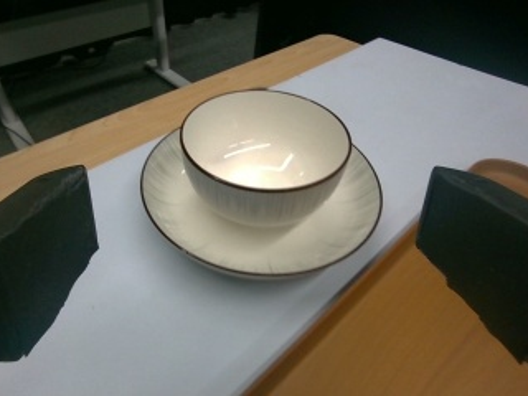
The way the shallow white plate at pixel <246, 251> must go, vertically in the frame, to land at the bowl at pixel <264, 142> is up.
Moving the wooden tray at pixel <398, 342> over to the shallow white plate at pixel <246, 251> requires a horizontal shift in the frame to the left.
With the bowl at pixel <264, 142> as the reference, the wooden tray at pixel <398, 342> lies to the right in the picture.
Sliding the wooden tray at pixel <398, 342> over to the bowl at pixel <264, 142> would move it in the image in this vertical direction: up.
